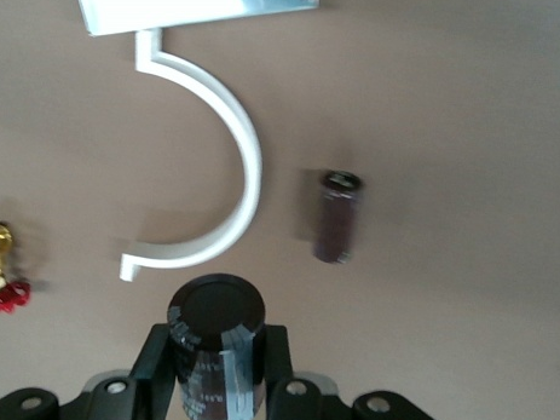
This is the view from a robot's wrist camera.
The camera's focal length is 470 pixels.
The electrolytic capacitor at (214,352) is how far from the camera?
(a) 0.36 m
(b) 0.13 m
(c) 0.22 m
(b)

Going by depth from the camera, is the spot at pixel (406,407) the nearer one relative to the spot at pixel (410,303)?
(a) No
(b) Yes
(b)

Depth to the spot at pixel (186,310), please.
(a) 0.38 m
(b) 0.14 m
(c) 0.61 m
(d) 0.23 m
(b)

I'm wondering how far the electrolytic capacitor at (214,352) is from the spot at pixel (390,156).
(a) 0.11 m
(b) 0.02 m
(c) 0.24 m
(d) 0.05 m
(c)

